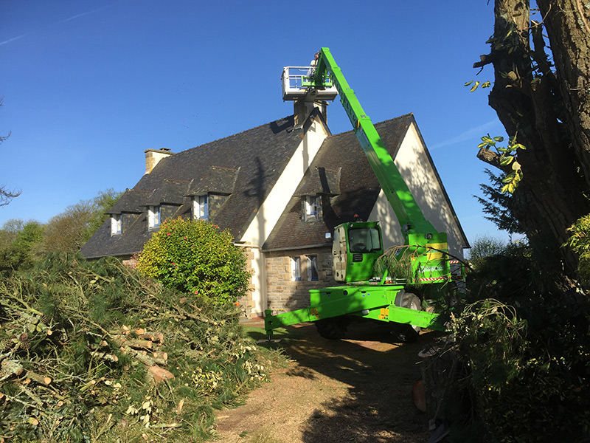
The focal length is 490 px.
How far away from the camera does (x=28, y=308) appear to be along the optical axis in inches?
243

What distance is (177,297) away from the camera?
9531 millimetres

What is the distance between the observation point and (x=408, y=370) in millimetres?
9320

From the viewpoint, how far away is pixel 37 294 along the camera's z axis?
7.32m

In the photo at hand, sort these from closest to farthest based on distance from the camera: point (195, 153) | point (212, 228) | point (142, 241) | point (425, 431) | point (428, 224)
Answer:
point (425, 431), point (428, 224), point (212, 228), point (142, 241), point (195, 153)

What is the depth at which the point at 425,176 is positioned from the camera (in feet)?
66.3

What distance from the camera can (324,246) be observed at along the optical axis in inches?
698

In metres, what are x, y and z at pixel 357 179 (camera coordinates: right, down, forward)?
(2.44, -1.66, 19.06)

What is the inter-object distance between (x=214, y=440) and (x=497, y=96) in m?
5.29

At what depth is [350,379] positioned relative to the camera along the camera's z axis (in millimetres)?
8953

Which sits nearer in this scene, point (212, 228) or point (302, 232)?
point (212, 228)

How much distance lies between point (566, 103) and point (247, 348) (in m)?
6.70

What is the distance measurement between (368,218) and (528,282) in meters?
12.0

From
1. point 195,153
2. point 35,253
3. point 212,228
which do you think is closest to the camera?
point 212,228

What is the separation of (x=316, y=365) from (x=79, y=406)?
5.52 meters

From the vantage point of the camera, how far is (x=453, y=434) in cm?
489

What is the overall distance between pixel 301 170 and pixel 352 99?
26.7 feet

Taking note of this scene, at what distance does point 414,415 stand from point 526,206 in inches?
132

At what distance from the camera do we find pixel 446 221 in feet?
68.0

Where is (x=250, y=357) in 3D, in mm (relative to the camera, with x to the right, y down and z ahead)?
(-828, 2526, 9023)

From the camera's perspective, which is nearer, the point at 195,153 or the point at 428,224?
the point at 428,224

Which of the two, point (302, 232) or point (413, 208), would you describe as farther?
point (302, 232)

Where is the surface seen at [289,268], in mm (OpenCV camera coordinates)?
(-218, 1848, 19188)
